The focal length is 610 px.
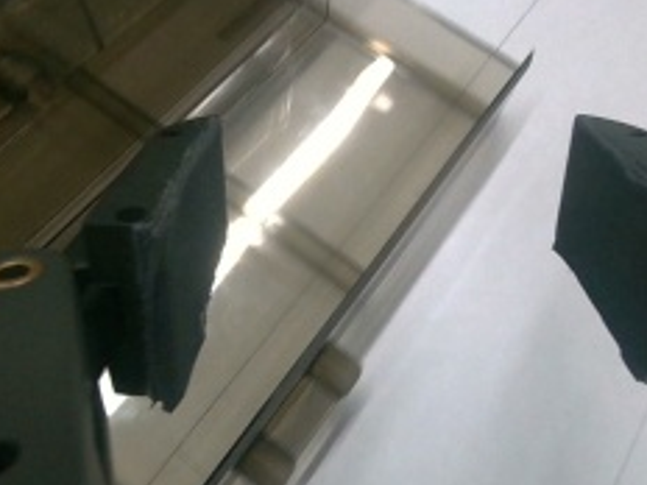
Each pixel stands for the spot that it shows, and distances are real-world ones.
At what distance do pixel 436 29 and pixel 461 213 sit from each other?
0.230 feet

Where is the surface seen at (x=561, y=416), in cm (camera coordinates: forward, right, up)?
(15.3, 6.1, -4.5)

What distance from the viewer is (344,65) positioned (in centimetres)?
19.6

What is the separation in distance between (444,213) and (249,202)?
2.24 inches

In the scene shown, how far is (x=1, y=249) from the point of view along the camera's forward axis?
0.539ft

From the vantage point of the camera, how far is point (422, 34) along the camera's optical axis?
202mm

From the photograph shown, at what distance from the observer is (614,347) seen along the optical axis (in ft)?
0.529

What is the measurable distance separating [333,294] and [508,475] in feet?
0.207

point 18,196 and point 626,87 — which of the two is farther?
point 626,87

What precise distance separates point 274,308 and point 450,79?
0.096m

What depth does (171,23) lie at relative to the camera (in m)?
0.197

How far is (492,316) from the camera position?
164 mm

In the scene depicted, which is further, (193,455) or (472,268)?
(472,268)

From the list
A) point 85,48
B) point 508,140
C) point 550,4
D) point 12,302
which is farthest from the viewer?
point 550,4

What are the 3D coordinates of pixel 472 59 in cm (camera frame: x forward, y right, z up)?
(20.0, 5.1, 6.2)

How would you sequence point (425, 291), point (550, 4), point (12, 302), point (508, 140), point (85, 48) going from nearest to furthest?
point (12, 302) < point (85, 48) < point (425, 291) < point (508, 140) < point (550, 4)

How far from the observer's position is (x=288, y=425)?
0.136m

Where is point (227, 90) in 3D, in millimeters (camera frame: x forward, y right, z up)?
(190, -30, 48)

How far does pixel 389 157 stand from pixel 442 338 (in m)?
0.057

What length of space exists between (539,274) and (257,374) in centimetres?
8.3

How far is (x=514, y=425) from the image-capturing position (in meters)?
0.152

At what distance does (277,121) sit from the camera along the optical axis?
187 millimetres

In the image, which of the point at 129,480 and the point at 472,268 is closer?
the point at 129,480
